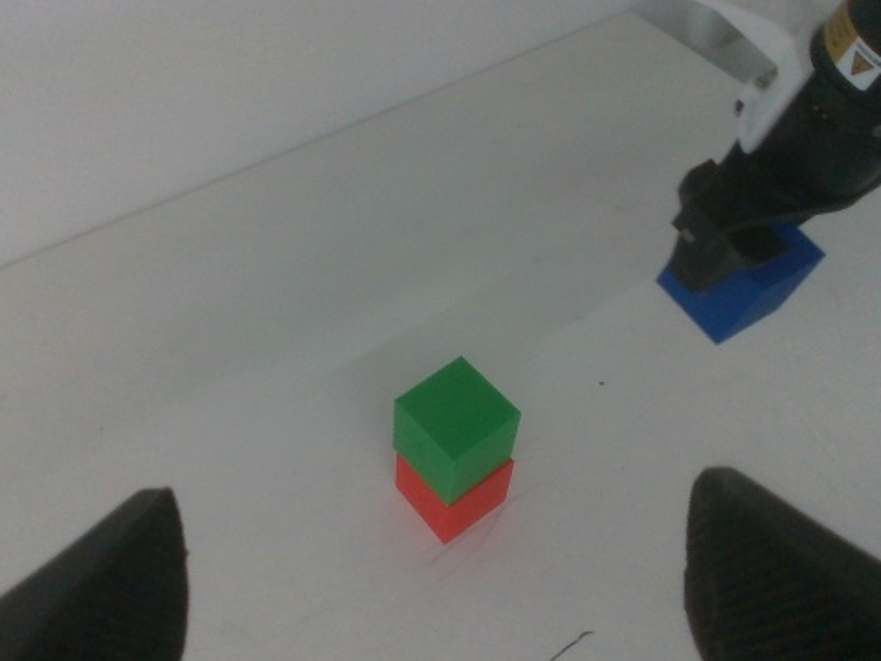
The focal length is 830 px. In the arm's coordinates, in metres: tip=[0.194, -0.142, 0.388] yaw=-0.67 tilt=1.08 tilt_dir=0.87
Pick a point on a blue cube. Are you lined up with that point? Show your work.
Blue cube: pixel (724, 309)
Where the gripper would land if lowered vertically: below the image
Error right in the image ≈ 0.159 m
Error up in the image ≈ 0.221 m
Image right, in the arm's axes = (cos(yaw), sin(yaw)) = (cos(-0.67), sin(-0.67)) = (0.784, -0.621)
Image up, in the arm's axes = (-sin(yaw), cos(yaw)) = (0.621, 0.784)
Move = error right × image right + error up × image up = 0.159 × (0.784, -0.621) + 0.221 × (0.621, 0.784) = (0.262, 0.075) m
Target = tip + move = (0.194, -0.142) + (0.262, 0.075) = (0.456, -0.067) m
Distance to move = √(0.262² + 0.075²) = 0.273 m
Lined up (within 0.02 m)? 0.273 ≥ 0.02, so no
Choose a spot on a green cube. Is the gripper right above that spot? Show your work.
Green cube: pixel (456, 423)
Where the gripper would land if lowered vertically: below the image
Error right in the image ≈ 0.031 m
Error up in the image ≈ 0.201 m
Image right, in the arm's axes = (cos(yaw), sin(yaw)) = (cos(-0.67), sin(-0.67)) = (0.784, -0.621)
Image up, in the arm's axes = (-sin(yaw), cos(yaw)) = (0.621, 0.784)
Move = error right × image right + error up × image up = 0.031 × (0.784, -0.621) + 0.201 × (0.621, 0.784) = (0.149, 0.138) m
Target = tip + move = (0.194, -0.142) + (0.149, 0.138) = (0.343, -0.004) m
Distance to move = √(0.149² + 0.138²) = 0.203 m
Lined up (within 0.02 m)? 0.203 ≥ 0.02, so no
